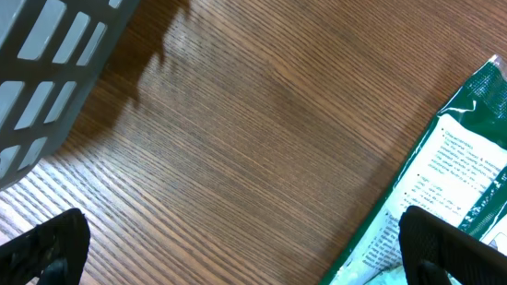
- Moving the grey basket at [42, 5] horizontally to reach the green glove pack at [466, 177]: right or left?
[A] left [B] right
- B
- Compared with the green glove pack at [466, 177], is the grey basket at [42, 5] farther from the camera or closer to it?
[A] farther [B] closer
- B
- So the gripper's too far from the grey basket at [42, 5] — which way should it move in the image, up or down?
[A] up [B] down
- A
